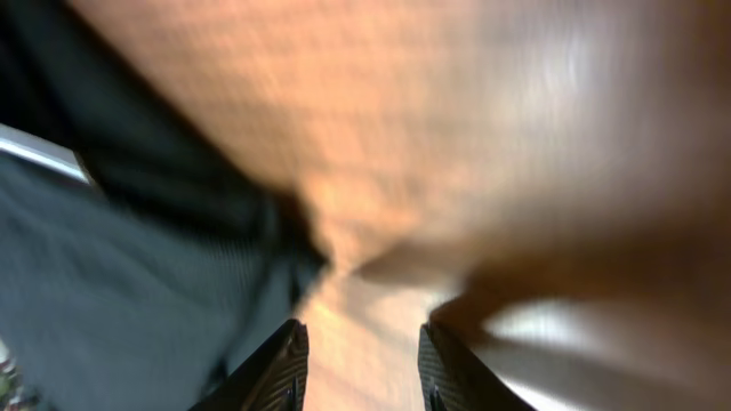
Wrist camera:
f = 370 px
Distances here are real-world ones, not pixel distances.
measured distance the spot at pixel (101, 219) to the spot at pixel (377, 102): 5.9 in
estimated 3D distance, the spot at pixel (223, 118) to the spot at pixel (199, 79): 0.6 in
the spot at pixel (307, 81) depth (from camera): 3.5 in
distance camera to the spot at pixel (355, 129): 3.4 in
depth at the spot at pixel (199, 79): 4.5 in
